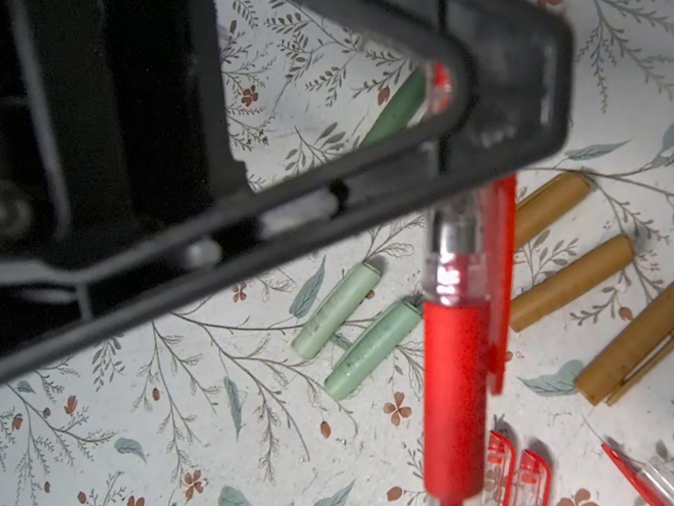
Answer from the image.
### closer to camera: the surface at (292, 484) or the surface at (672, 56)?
the surface at (672, 56)

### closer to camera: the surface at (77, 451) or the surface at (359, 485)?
the surface at (359, 485)

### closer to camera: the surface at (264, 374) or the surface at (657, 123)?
the surface at (657, 123)

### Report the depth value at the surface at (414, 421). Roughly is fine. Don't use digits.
twenty-four centimetres

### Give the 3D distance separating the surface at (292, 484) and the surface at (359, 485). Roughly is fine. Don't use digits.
four centimetres

